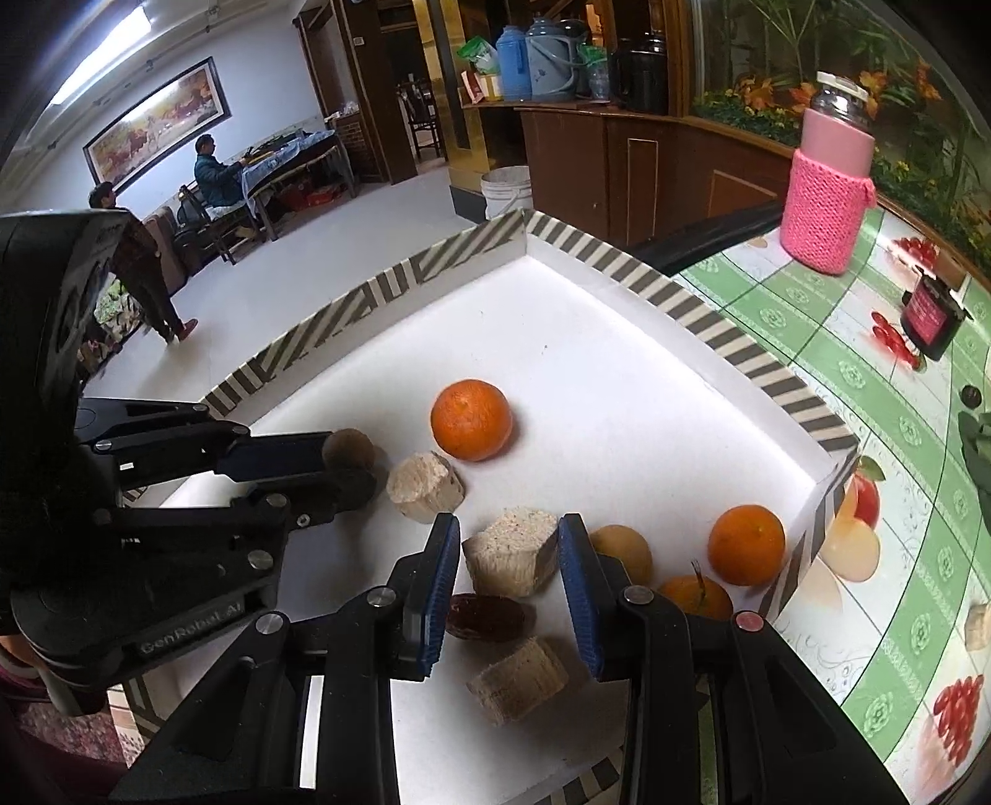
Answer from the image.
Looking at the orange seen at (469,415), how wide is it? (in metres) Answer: 0.031 metres
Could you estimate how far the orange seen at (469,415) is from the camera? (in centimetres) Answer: 14.1 centimetres
